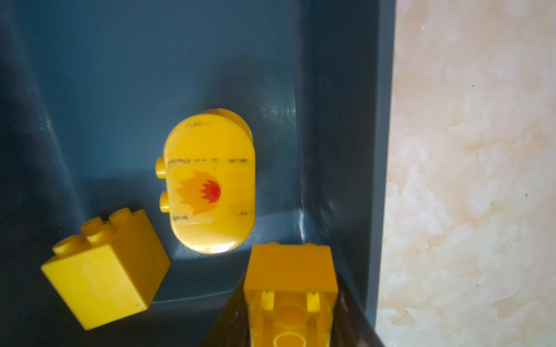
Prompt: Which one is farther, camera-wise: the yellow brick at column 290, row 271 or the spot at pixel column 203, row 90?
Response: My answer is the spot at pixel column 203, row 90.

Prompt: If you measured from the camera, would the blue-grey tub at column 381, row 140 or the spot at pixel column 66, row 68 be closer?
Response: The blue-grey tub at column 381, row 140, it seems.

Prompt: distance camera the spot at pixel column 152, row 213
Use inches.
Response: Around 5.5 inches.

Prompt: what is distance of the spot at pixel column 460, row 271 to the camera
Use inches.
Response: It's roughly 7.4 inches from the lens.

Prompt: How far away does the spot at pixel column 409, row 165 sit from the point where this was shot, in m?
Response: 0.151 meters or so.

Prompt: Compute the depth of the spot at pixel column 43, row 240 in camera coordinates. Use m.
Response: Estimated at 0.120 meters.

